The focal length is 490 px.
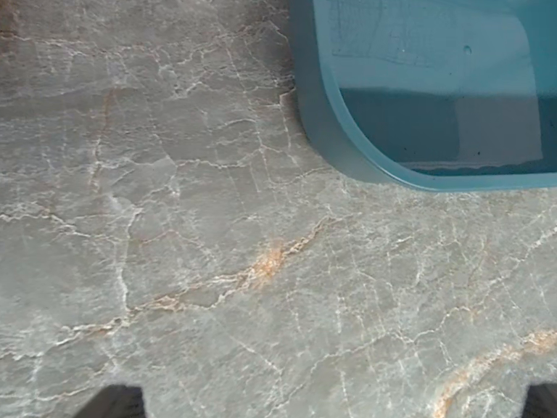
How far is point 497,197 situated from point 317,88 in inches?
5.75

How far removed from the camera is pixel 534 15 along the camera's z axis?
0.286 meters

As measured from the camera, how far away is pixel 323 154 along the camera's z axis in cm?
23.4

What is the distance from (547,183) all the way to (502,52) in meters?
0.111

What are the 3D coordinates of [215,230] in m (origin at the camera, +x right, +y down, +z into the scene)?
(-0.027, 0.007, 0.229)

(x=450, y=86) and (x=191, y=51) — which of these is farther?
(x=450, y=86)

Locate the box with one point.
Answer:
(526, 180)

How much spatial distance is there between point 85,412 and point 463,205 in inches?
8.75

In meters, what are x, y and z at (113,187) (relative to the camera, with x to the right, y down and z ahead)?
(-0.070, -0.010, 0.218)

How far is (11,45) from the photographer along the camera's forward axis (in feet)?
0.689

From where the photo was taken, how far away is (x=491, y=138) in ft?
0.889

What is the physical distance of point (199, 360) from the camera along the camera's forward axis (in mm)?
224

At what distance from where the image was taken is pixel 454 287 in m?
0.261

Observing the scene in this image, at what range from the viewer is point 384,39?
0.840 ft

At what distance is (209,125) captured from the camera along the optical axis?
0.231 m

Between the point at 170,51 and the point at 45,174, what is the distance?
0.073 metres

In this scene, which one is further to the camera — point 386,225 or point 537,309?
point 537,309

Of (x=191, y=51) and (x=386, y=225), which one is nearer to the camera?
(x=191, y=51)
